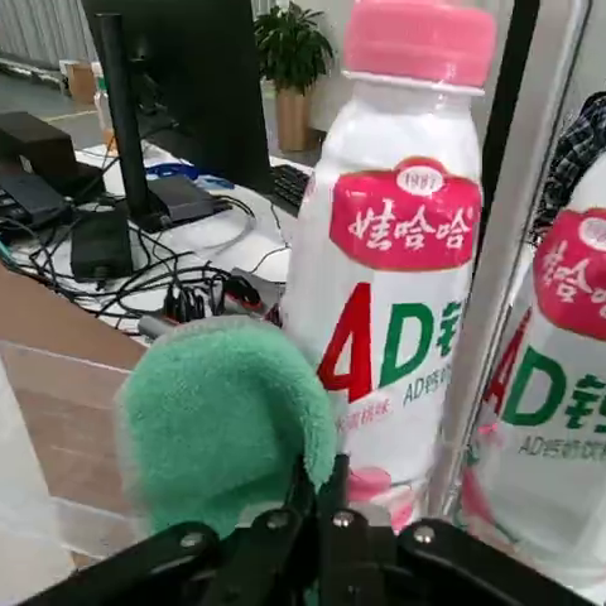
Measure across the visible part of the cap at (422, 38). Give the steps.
Physical size ≈ 3.8 cm
Opposite edges: (347, 28), (494, 49)
Apparent size = √((494 - 347)² + (49 - 28)²) = 148 px
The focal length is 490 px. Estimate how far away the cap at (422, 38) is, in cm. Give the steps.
Distance from the camera = focal length · physical size / apparent size = 490 · 3.8 / 148 = 12.6 cm
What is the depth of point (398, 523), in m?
0.17
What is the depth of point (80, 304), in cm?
66.5
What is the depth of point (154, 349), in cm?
13.9
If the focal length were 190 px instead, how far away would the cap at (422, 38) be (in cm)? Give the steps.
Distance from the camera = focal length · physical size / apparent size = 190 · 3.8 / 148 = 4.9 cm
